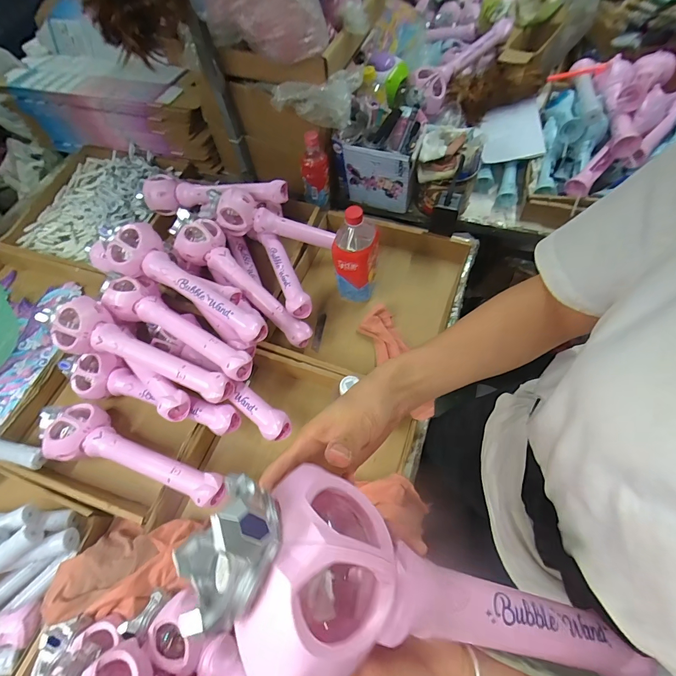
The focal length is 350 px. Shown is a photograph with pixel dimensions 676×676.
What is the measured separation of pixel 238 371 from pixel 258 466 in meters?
0.183

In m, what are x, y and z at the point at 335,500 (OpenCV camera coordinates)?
(-0.001, 0.095, 0.205)

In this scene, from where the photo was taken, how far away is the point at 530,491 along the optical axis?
0.363 metres

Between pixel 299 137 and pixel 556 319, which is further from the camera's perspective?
pixel 299 137

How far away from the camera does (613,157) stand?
0.798m

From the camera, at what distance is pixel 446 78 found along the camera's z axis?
940 millimetres

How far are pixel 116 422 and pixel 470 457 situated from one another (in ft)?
2.183

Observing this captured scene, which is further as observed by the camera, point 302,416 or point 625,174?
point 625,174

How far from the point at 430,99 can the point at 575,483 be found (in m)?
0.957

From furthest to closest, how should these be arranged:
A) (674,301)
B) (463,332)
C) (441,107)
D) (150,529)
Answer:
(441,107) > (150,529) > (463,332) > (674,301)

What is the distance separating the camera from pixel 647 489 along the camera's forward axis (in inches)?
8.47

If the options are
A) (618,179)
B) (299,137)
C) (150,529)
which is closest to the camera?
(150,529)

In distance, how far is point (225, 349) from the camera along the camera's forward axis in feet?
1.942

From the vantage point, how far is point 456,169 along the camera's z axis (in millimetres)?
764

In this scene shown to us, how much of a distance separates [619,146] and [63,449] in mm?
1262

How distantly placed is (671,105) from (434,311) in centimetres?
77.8

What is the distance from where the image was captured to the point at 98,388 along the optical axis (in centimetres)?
64.7

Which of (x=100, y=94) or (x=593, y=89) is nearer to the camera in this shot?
(x=100, y=94)

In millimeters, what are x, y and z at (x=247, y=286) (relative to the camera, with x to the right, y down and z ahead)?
(-180, -103, 695)

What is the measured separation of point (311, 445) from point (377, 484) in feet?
1.086

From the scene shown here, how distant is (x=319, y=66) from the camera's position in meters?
0.636

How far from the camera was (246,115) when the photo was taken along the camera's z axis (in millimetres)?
775

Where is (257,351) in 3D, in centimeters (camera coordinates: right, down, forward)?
(-15.3, 2.6, 66.7)
